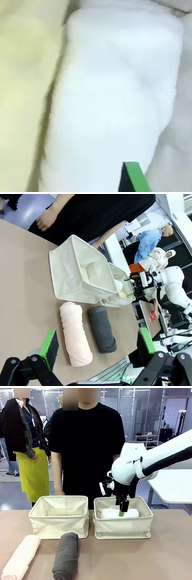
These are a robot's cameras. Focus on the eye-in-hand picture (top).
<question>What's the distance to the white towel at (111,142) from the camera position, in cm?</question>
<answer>about 20.1 centimetres</answer>
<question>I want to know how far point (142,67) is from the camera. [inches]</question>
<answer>about 7.4 inches</answer>
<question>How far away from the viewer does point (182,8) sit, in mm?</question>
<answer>about 251 millimetres</answer>
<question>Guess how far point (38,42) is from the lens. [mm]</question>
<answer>about 176 millimetres</answer>
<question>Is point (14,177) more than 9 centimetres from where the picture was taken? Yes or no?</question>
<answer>yes</answer>
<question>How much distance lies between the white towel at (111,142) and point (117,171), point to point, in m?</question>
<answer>about 0.024 metres</answer>
